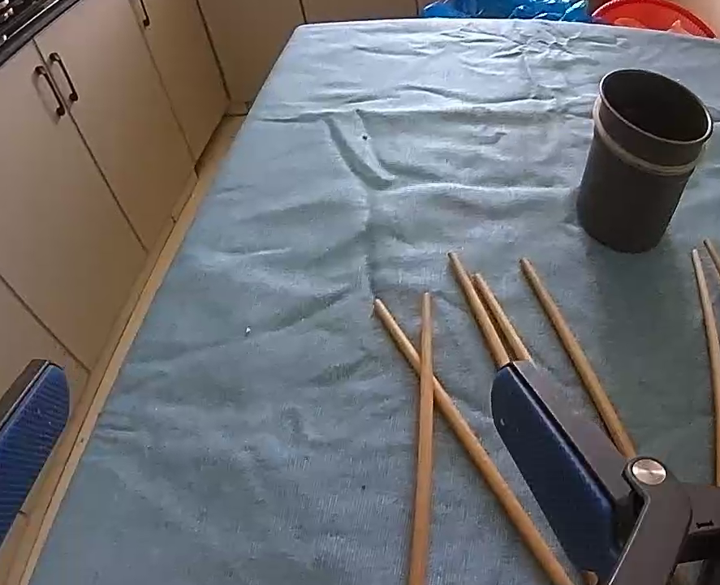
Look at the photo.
**Need depth of the spot at pixel (527, 375) from the camera. A rough figure will do.**
~11 centimetres

**Can you tell if the spot at pixel (455, 216) is more than 60 centimetres away from the camera? Reply YES or NO.**
NO

**Pick the nearer of the spot at pixel (473, 535) and the spot at pixel (222, 45).**
the spot at pixel (473, 535)

**How far does the camera sit from the spot at pixel (325, 183)? A rough figure will do.**
~39 centimetres

